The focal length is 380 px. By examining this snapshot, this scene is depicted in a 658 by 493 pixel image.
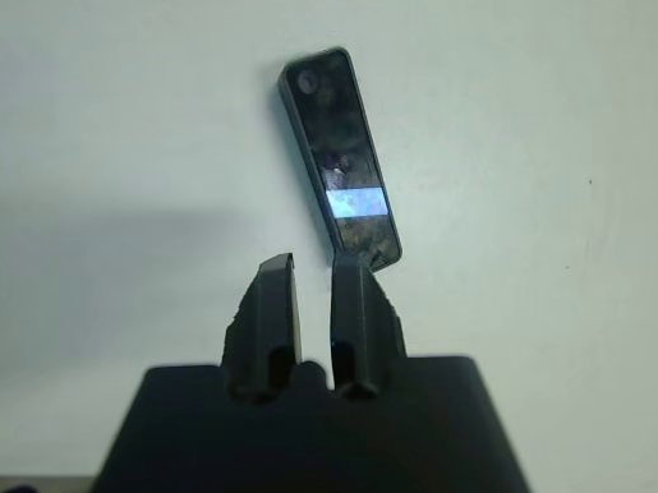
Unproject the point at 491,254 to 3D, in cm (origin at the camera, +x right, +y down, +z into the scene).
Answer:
(8.8, 0.5, 20.8)

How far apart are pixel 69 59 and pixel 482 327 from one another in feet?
0.73

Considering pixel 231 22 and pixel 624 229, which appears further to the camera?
pixel 624 229

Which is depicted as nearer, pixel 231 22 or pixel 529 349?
pixel 231 22

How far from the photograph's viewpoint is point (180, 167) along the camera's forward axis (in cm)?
14.8

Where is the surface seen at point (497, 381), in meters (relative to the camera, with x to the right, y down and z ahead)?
(0.103, 0.082, 0.228)

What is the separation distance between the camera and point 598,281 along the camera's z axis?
0.24m

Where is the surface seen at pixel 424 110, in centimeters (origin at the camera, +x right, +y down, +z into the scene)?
(4.3, -6.1, 17.7)

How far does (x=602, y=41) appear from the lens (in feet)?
0.66

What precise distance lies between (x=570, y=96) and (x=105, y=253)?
231 mm

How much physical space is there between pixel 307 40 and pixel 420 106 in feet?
0.19

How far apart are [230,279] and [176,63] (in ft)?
0.28

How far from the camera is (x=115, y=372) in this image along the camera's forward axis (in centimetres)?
15.3

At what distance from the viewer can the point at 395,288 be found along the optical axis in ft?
0.63

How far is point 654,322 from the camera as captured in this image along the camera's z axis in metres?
0.27

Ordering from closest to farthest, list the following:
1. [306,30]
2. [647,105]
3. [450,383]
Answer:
[450,383] → [306,30] → [647,105]

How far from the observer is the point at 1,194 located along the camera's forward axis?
0.13 m

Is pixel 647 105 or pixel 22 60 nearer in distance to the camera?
pixel 22 60

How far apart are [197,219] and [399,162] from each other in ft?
0.30

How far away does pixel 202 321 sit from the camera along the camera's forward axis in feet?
0.53

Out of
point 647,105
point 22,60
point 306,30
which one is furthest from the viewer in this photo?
point 647,105

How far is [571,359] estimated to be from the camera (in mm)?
246

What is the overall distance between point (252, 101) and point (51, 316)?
4.49 inches
